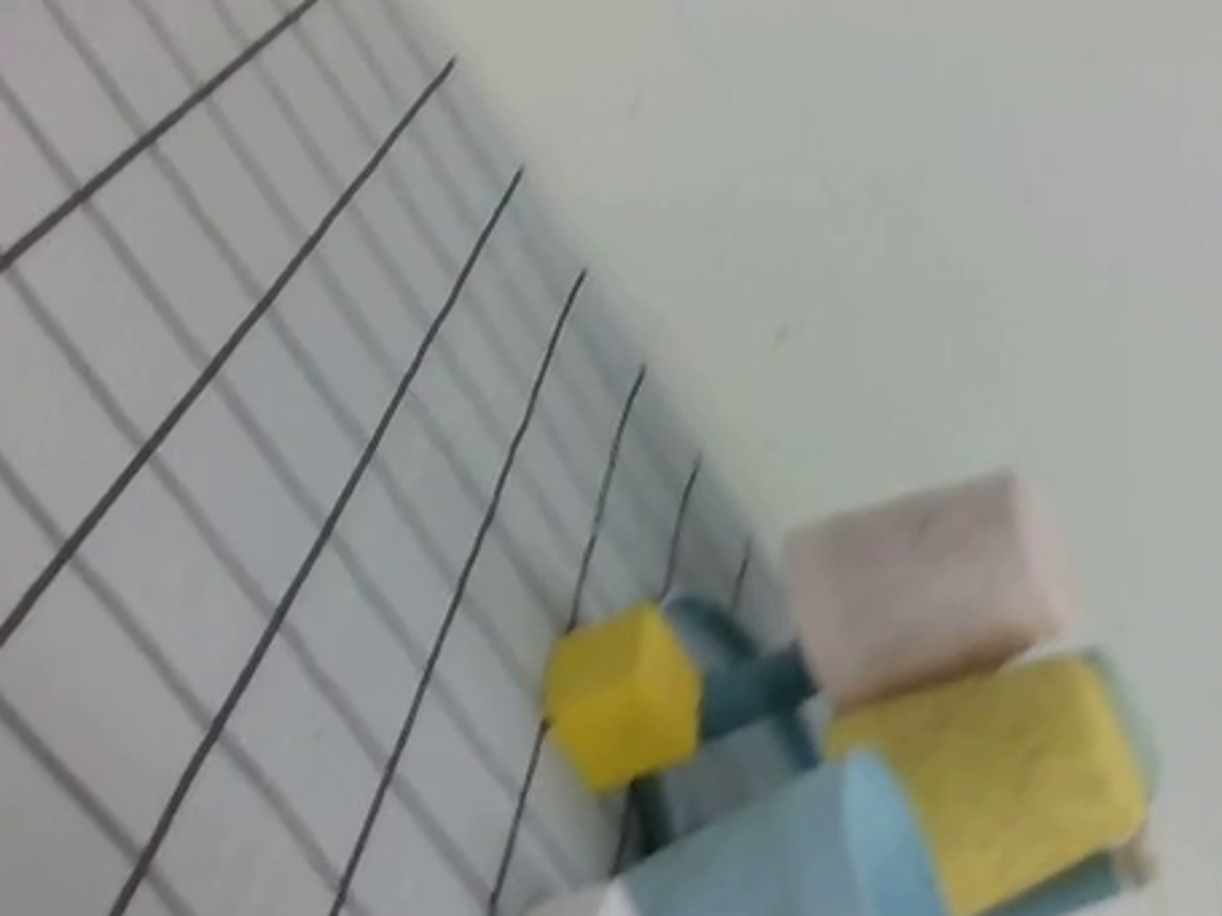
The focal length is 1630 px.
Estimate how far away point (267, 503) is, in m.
0.41
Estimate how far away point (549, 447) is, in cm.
58.3
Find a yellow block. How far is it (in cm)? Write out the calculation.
Pixel: (1019, 769)
Edge pixels: (919, 810), (1114, 712)
Span in the image = √((1114 − 919)² + (810 − 712)²) = 218 px
True span ≈ 6.7 cm
Depth = focal length × true span ÷ span in the image = 1630 × 6.7 ÷ 218 = 50.1 cm
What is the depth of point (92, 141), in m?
0.40
